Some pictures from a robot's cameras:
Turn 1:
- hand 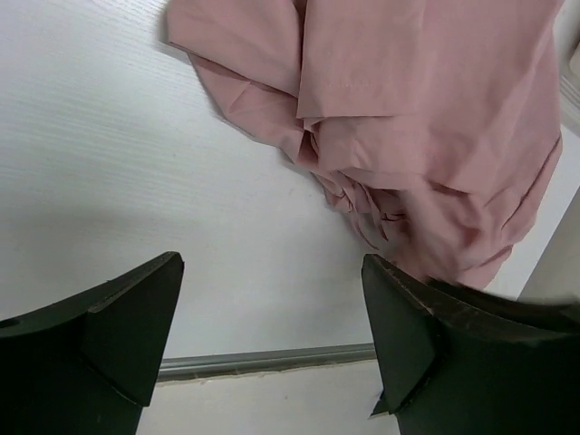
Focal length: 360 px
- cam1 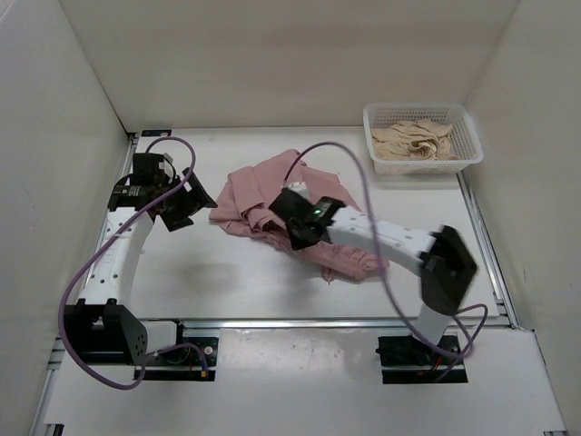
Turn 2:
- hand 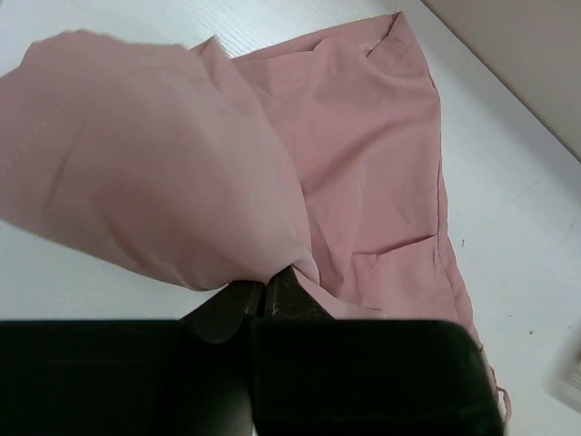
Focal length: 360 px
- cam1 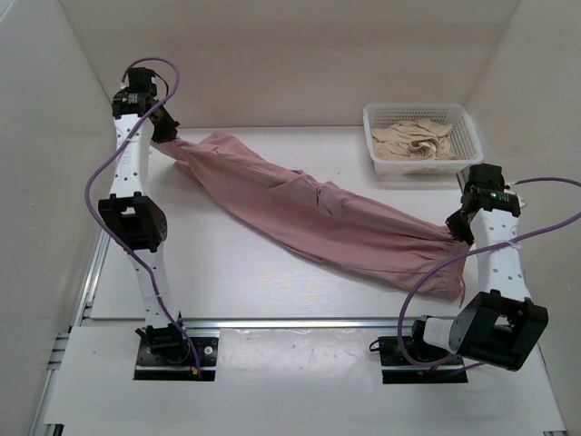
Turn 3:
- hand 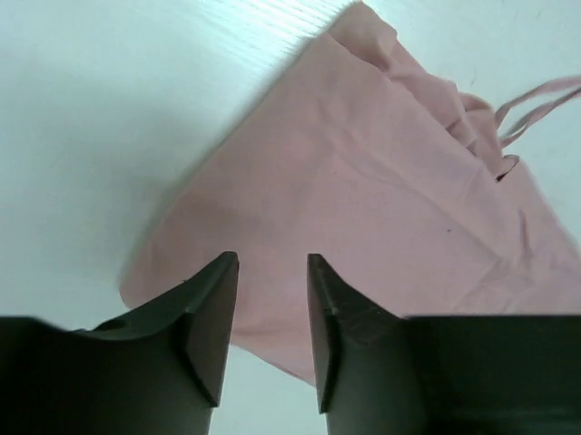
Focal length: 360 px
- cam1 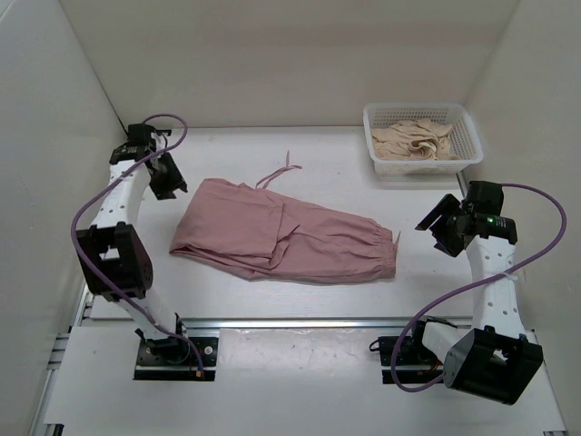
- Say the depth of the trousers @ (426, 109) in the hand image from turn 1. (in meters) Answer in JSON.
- {"value_m": 0.280}
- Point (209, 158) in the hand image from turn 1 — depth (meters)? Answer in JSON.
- {"value_m": 0.308}
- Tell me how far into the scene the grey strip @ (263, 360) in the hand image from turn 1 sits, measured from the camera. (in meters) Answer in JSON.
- {"value_m": 0.443}
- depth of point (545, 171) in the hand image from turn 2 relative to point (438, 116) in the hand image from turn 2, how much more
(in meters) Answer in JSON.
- {"value_m": 0.067}
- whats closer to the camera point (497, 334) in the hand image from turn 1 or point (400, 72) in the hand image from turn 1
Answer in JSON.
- {"value": "point (497, 334) in the hand image from turn 1"}
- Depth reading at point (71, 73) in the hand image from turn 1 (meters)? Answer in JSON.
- {"value_m": 0.238}
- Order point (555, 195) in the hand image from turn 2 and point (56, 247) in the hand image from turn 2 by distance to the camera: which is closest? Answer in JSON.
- {"value": "point (56, 247) in the hand image from turn 2"}
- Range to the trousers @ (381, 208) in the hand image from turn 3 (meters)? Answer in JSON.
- {"value_m": 0.289}
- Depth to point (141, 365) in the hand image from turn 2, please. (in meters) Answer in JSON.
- {"value_m": 0.032}
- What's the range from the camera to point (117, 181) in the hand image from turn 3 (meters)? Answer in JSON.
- {"value_m": 0.253}
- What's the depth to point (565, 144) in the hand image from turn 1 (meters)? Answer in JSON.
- {"value_m": 0.597}
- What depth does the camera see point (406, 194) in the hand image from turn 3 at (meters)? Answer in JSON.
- {"value_m": 0.286}
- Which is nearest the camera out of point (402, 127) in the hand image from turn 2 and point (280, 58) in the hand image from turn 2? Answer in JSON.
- {"value": "point (280, 58) in the hand image from turn 2"}
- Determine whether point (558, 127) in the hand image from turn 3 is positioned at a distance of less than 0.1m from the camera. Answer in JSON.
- {"value": false}
